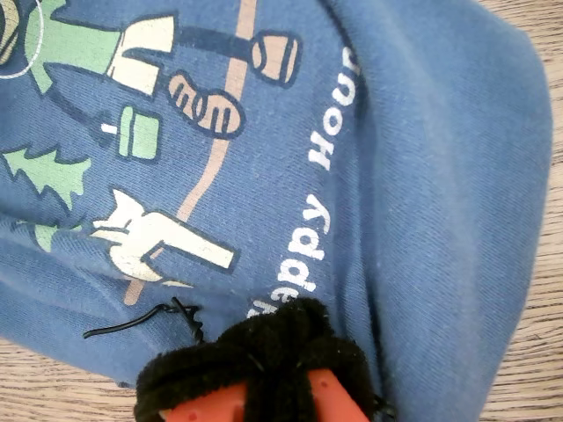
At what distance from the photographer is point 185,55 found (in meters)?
0.132

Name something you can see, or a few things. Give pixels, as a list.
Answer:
- white lettering (309, 228)
